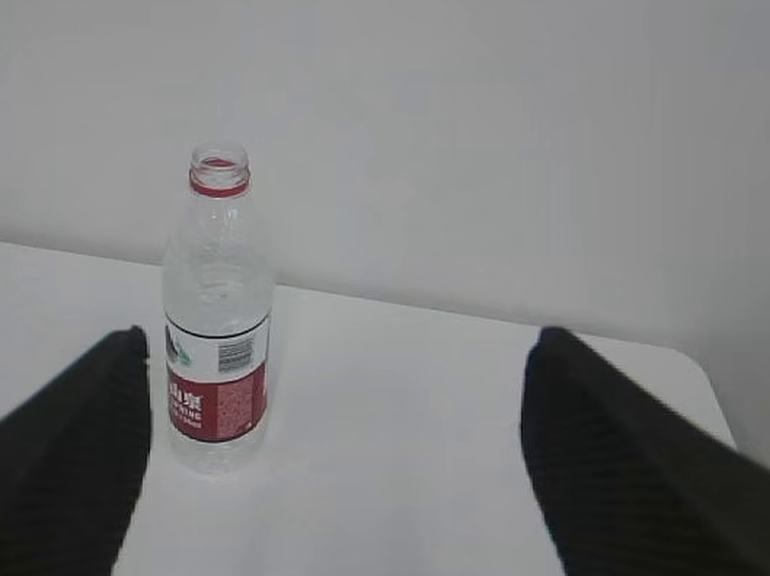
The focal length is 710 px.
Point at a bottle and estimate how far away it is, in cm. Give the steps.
Location: (217, 282)
Edges: (165, 307), (270, 307)
Size in pixels = 270 − 165 = 105 px
True size ≈ 5.9 cm
Depth = focal length × true size / size in pixels = 710 × 5.9 / 105 = 39.9 cm
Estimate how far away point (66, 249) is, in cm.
66.8
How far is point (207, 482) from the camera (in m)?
0.461
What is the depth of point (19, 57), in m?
0.565
